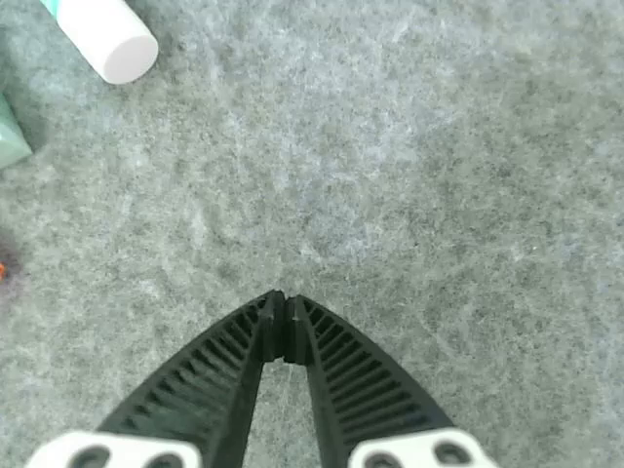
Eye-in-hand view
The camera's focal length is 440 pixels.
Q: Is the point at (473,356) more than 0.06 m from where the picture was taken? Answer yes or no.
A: Yes
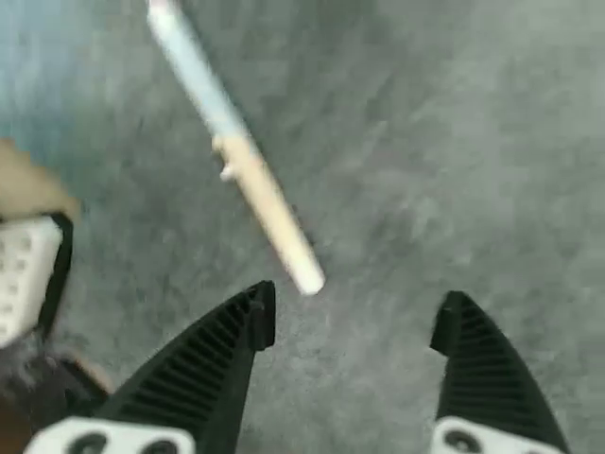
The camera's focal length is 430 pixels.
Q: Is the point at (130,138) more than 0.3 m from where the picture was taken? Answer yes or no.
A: No
